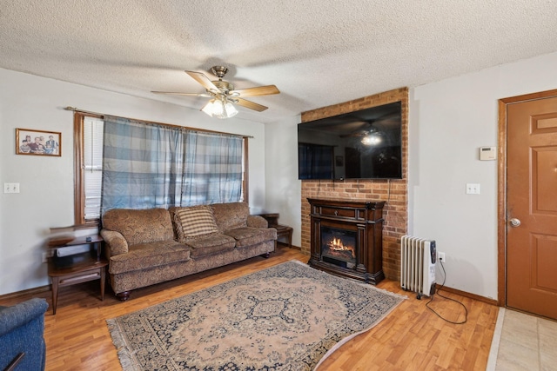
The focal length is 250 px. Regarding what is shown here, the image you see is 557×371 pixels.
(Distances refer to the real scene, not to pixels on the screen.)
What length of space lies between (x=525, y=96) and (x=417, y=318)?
2.30 metres

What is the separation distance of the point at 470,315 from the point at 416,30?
8.28ft

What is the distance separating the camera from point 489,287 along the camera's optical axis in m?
2.53

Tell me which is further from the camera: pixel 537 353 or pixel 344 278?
pixel 344 278

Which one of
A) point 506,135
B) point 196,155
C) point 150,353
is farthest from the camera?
point 196,155

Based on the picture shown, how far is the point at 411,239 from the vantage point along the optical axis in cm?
278

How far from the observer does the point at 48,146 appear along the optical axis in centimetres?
282

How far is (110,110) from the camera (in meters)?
3.22

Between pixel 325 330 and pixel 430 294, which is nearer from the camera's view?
pixel 325 330

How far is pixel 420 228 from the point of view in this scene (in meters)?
3.00

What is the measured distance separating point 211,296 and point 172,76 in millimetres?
2437

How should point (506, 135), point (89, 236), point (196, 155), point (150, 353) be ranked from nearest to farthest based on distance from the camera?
point (150, 353) < point (506, 135) < point (89, 236) < point (196, 155)

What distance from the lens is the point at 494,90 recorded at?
97.6 inches

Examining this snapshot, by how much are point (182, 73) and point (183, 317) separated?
2.45 meters

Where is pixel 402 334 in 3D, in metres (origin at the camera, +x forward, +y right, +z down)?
(2.00, 1.00, 1.21)

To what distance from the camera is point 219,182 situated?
429 cm

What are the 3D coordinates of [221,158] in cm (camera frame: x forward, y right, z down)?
(430, -99, -47)

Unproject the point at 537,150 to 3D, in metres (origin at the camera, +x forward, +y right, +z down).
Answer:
(2.28, 2.39, -0.32)

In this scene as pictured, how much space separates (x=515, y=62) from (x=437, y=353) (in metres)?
2.71

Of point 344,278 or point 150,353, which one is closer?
point 150,353

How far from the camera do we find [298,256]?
407 centimetres

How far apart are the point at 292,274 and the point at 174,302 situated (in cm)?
144

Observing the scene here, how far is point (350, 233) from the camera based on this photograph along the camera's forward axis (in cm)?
325
